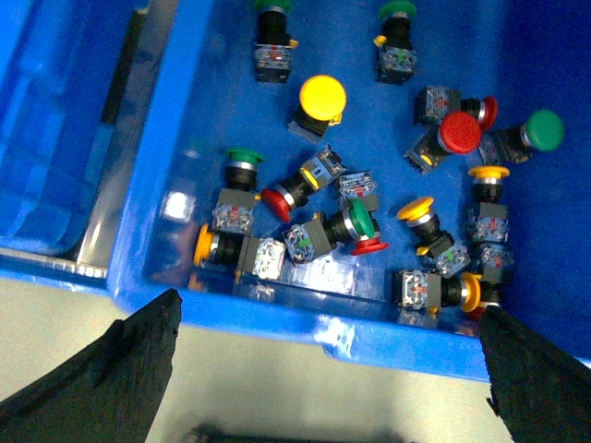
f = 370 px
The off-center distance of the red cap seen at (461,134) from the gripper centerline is thirteen centimetres right.
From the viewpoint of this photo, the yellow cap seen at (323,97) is thirty-one centimetres away.
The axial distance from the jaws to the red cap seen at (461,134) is twenty-four centimetres.
